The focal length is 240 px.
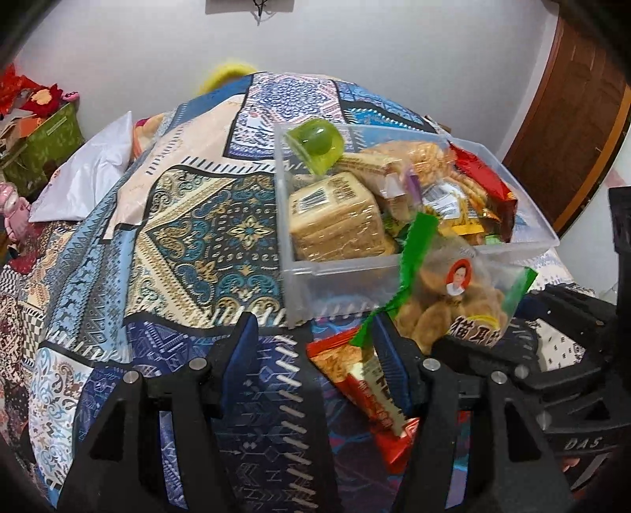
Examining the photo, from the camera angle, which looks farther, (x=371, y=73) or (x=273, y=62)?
(x=371, y=73)

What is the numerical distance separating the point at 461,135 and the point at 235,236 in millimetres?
1888

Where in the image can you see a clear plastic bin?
(394, 272)

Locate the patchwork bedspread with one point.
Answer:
[177,236]

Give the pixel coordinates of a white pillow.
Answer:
[91, 177]

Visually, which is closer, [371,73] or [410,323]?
[410,323]

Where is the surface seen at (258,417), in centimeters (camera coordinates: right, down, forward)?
(-3.4, 9.5, 11.7)

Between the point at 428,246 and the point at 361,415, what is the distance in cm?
10.4

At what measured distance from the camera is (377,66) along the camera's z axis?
3.226ft

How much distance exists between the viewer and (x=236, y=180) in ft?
0.836

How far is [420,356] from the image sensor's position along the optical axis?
0.079m

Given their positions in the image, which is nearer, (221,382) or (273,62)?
(221,382)

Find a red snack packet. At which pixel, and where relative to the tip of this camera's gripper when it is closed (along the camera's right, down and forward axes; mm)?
[370, 399], offset (28, 40, -23)

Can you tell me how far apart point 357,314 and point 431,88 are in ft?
5.160

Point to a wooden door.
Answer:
(571,118)

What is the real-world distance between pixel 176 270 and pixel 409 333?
17.9cm

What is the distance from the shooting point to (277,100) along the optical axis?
331mm

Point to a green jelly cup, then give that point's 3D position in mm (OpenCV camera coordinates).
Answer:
(315, 143), at (0, -88, 178)

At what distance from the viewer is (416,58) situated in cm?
94.0

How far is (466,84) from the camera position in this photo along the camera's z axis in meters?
1.061

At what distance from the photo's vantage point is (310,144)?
17.6 cm

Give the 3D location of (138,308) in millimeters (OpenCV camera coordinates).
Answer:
(-130, 39, 140)

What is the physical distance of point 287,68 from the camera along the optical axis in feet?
3.094
